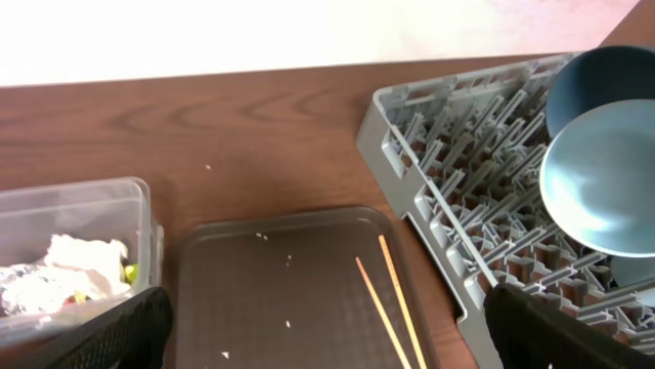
The depth of pixel (40, 34) is 19 in.
Between pixel (80, 234) and pixel (473, 62), the one more in the foreground is pixel (80, 234).
Seen from the camera, pixel (326, 213) lies at a depth of 19 in.
From the lens, pixel (336, 243) is about 18 in away.
The camera is separated from pixel (105, 163) by 19 in.
From the viewpoint of this photo, pixel (38, 231) is 15 in away.
Measured point to point, pixel (336, 243) and pixel (105, 163) are 14 in apart.
